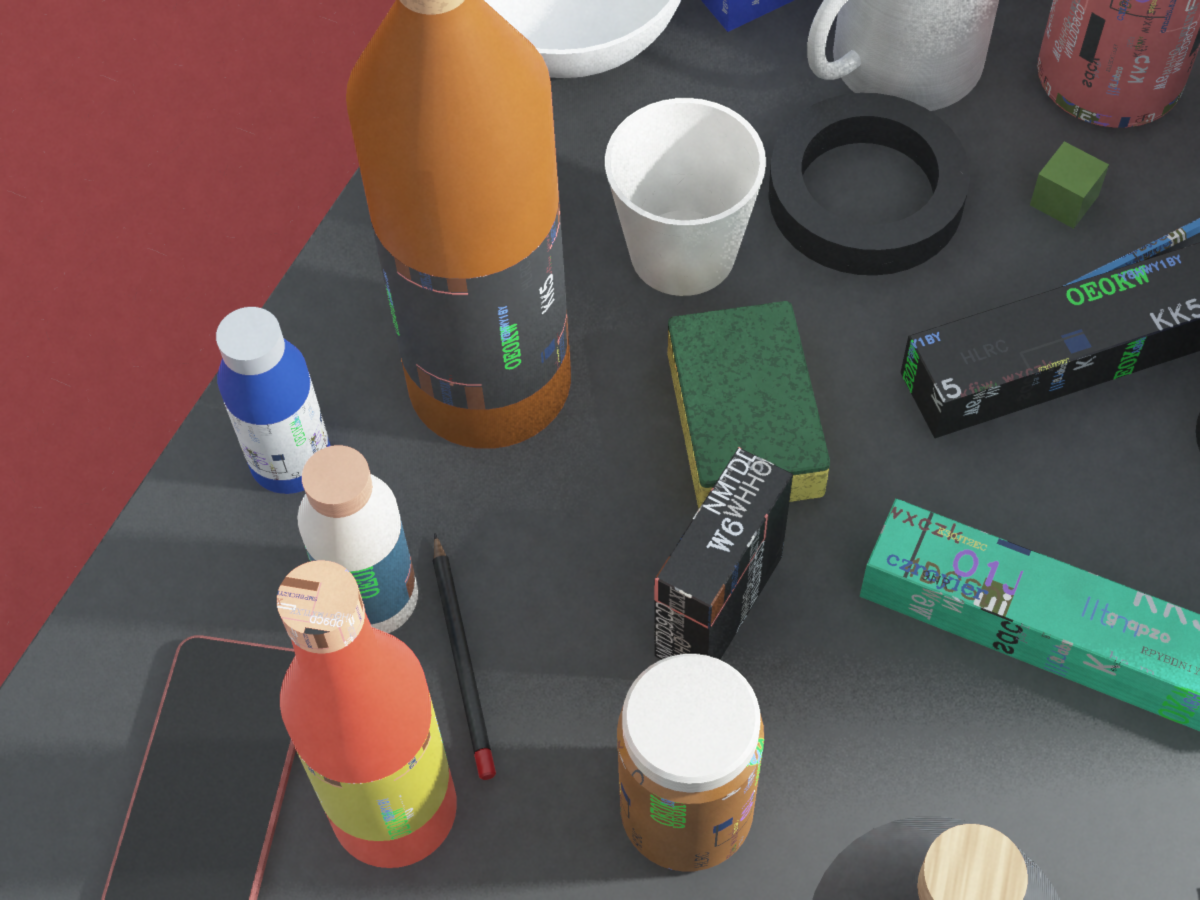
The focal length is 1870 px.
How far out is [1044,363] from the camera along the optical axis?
3.131 ft

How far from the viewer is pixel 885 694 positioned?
2.975 feet

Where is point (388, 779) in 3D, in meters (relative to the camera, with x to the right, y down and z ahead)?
(-0.088, 0.137, 0.774)

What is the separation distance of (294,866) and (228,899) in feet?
0.111

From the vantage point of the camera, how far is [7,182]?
189.9cm

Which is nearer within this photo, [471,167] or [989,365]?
[471,167]

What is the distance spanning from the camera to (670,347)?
98.3cm

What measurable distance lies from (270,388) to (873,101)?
393 millimetres

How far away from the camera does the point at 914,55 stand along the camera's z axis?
1.044 metres

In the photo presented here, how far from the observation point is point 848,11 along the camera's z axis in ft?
3.458

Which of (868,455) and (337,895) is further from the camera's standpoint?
(868,455)

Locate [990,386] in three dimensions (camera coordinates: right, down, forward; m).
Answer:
(0.198, -0.032, 0.949)

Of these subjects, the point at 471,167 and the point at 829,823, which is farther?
the point at 829,823

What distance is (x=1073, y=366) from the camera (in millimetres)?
961

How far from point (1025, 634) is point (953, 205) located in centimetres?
25.9

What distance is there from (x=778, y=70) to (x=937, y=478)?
28.5 centimetres

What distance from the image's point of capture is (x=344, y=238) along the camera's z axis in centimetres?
105.1
